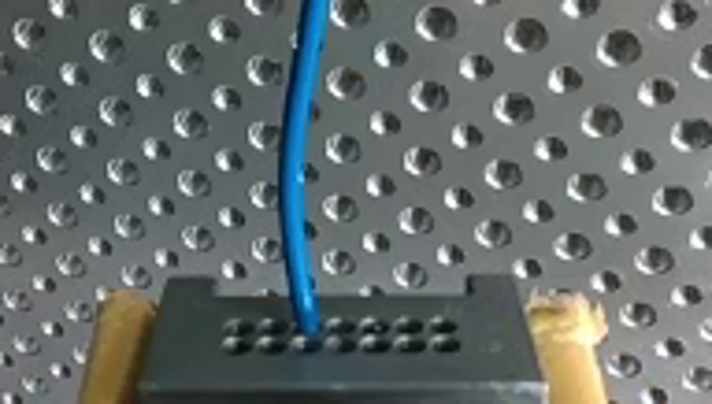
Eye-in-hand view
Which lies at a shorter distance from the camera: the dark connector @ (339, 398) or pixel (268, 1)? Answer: dark connector @ (339, 398)
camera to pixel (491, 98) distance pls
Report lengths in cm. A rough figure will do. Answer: 26
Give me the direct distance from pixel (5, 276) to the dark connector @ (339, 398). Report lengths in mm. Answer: 246
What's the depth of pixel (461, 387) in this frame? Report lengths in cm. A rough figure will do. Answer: 11
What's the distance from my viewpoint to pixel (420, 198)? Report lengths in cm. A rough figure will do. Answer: 28
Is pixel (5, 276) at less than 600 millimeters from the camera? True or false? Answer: true
